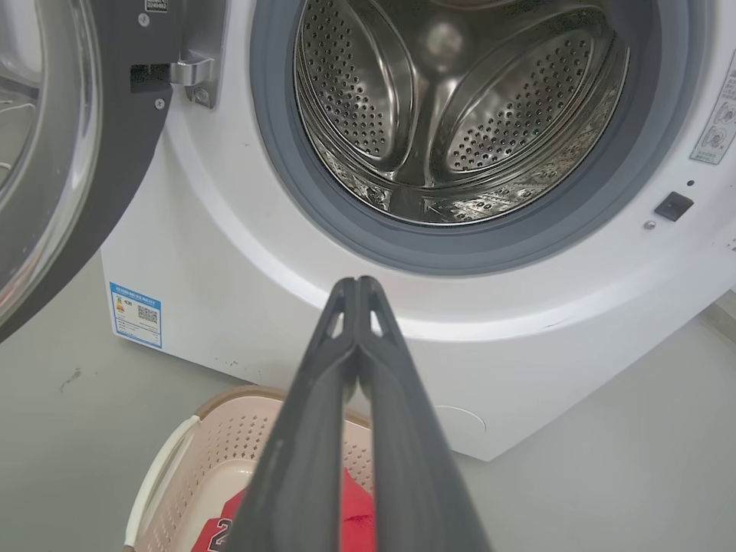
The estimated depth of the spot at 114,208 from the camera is 28.8cm.
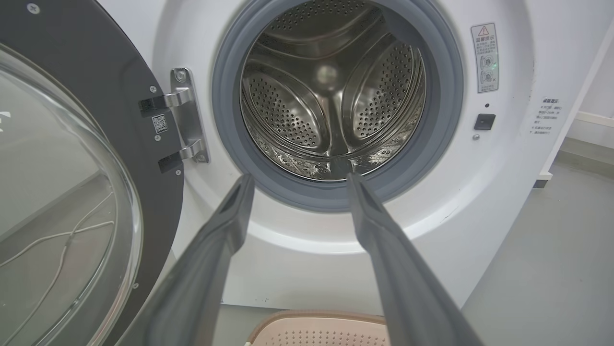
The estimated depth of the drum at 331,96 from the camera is 68.5cm.
